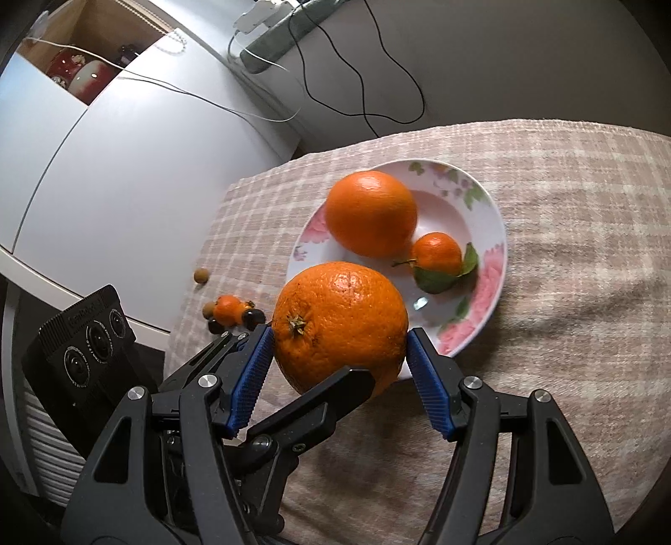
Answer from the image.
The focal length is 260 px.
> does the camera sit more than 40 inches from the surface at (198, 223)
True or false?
False
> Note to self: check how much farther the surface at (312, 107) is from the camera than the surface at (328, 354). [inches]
Roughly 18 inches
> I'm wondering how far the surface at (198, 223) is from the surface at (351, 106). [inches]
Roughly 17 inches
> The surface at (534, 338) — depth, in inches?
Roughly 5 inches
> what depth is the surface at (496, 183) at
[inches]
Roughly 7 inches
